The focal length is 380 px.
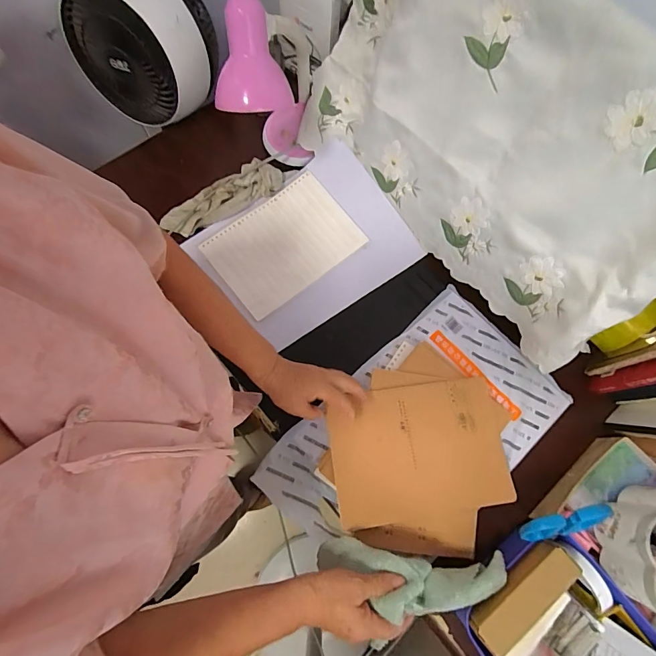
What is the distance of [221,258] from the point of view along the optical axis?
2.163ft

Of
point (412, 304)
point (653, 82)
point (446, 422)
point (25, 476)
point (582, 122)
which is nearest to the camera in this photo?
point (25, 476)

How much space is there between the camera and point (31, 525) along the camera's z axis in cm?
19.2

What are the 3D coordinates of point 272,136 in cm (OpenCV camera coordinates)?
(-10.6, -36.8, 72.2)

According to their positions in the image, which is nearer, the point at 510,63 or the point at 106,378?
the point at 106,378

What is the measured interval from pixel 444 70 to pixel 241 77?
0.29m

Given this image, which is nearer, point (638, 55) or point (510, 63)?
point (638, 55)

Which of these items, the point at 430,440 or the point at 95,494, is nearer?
the point at 95,494

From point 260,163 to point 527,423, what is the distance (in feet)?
2.11

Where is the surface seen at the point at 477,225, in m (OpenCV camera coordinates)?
(0.235, -0.162, 0.591)

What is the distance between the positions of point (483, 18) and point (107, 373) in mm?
589

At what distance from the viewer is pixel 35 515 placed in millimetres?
195

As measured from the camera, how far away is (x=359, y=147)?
680mm

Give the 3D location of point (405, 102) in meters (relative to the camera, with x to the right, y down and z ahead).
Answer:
(0.121, -0.352, 0.587)

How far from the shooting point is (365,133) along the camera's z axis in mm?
662

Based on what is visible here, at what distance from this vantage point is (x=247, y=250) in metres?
0.67

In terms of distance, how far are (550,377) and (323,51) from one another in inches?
29.24

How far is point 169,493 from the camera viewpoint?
0.26 metres

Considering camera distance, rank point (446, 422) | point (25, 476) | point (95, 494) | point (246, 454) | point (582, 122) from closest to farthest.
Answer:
point (25, 476)
point (95, 494)
point (582, 122)
point (446, 422)
point (246, 454)

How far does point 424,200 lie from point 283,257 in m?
0.26

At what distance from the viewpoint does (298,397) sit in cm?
49.3

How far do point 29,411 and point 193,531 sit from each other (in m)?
0.28

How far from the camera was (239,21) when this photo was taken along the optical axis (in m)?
0.47
